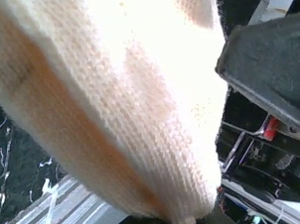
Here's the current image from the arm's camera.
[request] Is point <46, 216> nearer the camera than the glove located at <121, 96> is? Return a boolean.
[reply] false
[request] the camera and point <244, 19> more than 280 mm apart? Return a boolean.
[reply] false
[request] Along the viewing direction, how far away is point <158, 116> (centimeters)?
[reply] About 9.2 cm from the camera.
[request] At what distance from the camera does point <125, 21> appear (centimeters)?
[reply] Somewhere near 9.5 cm.
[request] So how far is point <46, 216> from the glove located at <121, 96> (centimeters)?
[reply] Just about 16.3 cm.
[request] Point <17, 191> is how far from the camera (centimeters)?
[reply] 17.8 cm.
